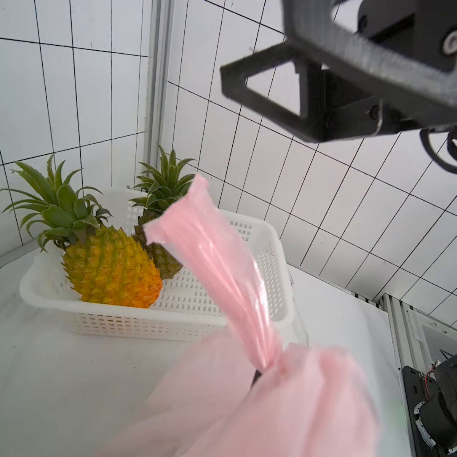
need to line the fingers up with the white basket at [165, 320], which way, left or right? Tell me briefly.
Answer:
Easy: left.
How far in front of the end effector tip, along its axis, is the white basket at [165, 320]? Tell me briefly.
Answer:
The white basket at [165, 320]: 18 cm.
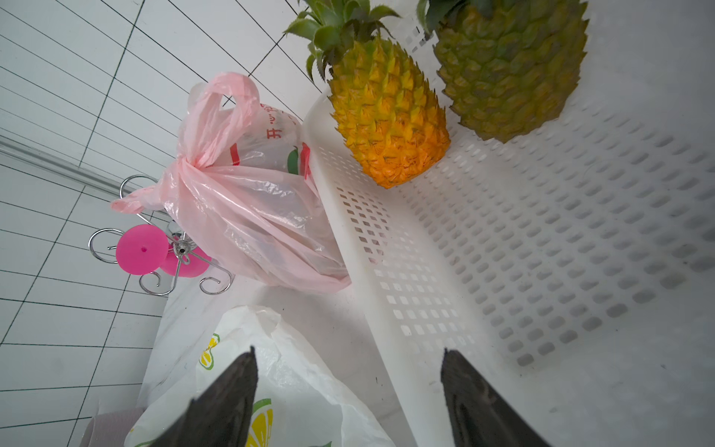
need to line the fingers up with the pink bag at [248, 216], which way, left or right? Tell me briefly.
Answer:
Easy: left.
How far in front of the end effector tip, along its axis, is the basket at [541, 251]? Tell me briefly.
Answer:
The basket: 11 cm.
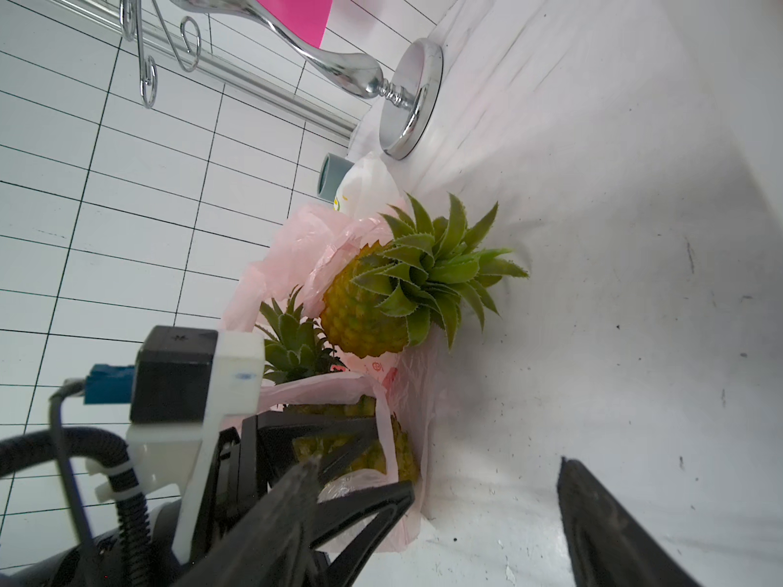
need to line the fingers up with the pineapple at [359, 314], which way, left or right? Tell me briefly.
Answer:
Easy: left.
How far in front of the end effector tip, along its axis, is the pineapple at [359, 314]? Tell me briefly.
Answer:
The pineapple at [359, 314]: 17 cm.
